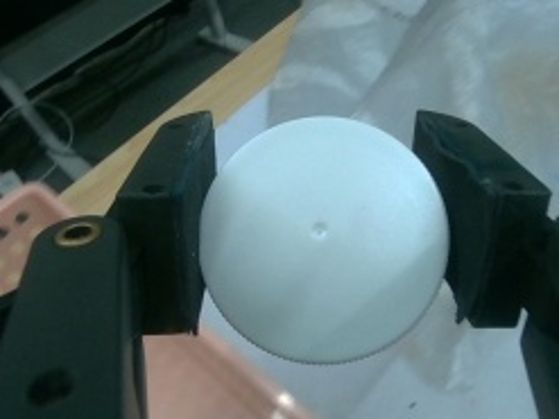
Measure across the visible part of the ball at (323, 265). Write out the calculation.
Actual size ~ 4.7 cm
Endpoints: (323, 116), (323, 363)
Size in the image = 363 - 116 = 247 px
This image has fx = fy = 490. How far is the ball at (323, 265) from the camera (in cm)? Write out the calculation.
Distance = focal length * actual size / size in the image = 490 * 4.7 / 247 = 9.3 cm
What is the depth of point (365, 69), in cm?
41.8
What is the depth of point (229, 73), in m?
0.54
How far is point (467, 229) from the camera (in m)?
0.09
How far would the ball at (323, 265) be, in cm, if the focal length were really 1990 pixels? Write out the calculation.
Distance = focal length * actual size / size in the image = 1990 * 4.7 / 247 = 37.9 cm
